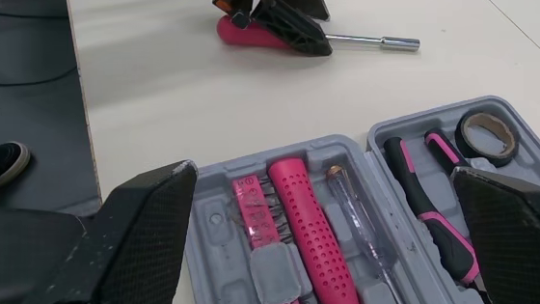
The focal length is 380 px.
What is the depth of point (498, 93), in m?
0.307
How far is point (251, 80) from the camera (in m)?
0.295
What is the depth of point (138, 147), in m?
0.260
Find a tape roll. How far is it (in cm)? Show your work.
Position in the image: (485, 120)
Opposite edges: (456, 127), (517, 148)
Apparent size = sqrt((517 - 456)^2 + (148 - 127)^2) = 65 px
True size: about 4.4 cm
Distance from the camera = focal length * true size / apparent size = 380 * 4.4 / 65 = 25.7 cm
